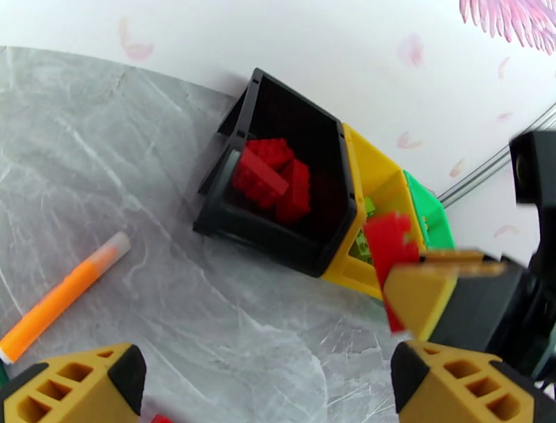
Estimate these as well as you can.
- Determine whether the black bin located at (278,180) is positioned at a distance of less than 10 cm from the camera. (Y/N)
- N
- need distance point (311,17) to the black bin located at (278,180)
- 20.6 cm
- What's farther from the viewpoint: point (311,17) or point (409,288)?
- point (311,17)
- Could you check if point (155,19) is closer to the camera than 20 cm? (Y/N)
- N
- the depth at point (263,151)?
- 30.7 cm
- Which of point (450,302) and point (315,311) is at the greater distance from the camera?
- point (315,311)
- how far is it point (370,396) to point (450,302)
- 21.1 cm
